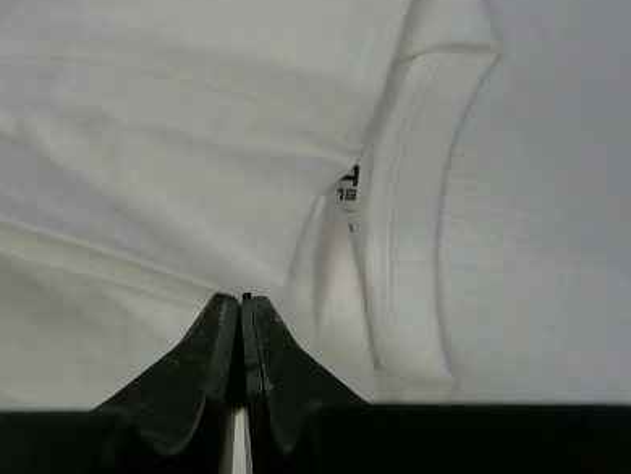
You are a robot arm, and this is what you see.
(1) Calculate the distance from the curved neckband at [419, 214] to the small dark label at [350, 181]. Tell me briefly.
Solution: Just about 3.3 cm.
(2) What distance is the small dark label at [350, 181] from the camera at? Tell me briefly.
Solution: 27.4 cm from the camera.
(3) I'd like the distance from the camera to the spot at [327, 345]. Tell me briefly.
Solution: Depth: 27.6 cm.
